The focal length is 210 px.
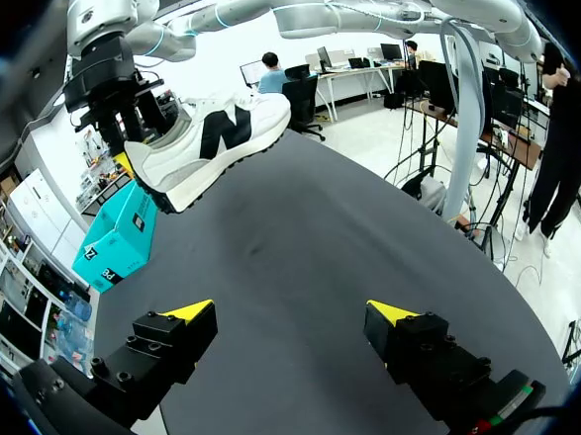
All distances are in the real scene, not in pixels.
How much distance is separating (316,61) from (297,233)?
3629mm

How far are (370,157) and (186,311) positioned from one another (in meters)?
2.20

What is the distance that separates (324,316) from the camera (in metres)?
0.30

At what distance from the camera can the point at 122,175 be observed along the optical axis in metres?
2.22

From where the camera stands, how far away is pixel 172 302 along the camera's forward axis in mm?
391

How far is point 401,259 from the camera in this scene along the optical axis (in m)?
0.33

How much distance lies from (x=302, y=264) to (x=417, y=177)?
84.9cm

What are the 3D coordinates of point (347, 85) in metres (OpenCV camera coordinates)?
(1.095, -2.557, 3.343)

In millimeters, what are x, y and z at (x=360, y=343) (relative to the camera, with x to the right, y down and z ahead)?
(101, 180, 248)

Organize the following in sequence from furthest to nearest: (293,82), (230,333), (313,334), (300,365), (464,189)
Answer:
(293,82), (464,189), (230,333), (313,334), (300,365)

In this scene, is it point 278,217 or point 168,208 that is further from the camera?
point 278,217

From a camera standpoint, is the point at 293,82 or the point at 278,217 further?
the point at 293,82

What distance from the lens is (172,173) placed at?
22.9 cm

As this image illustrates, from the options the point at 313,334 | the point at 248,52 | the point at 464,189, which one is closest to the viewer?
the point at 313,334

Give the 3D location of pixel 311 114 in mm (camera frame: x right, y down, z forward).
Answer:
(255, -1286, 2365)

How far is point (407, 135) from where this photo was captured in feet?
7.08

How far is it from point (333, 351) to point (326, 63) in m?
3.52

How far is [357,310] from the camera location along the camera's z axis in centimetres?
28.7

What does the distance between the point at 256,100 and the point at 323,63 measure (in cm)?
326.1

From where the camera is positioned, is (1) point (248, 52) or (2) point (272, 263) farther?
(1) point (248, 52)

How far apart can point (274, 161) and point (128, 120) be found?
1.866ft

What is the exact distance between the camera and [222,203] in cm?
62.1

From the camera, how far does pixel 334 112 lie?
3034mm
